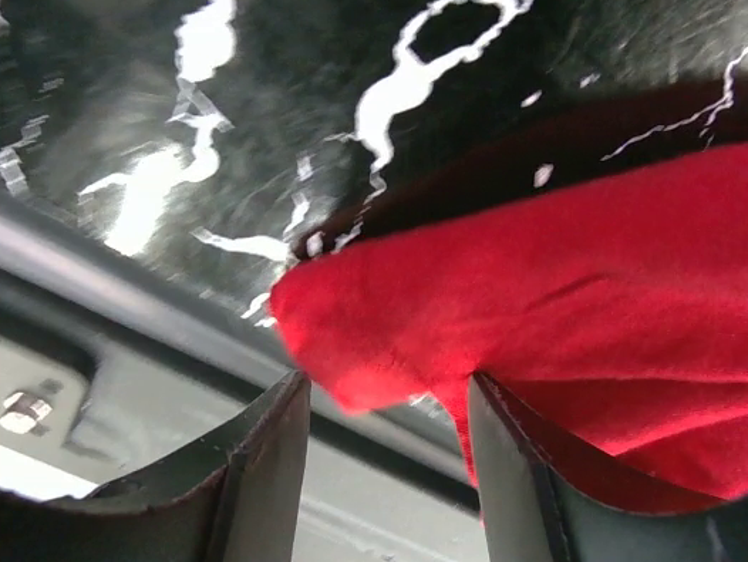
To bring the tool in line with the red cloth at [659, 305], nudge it right.
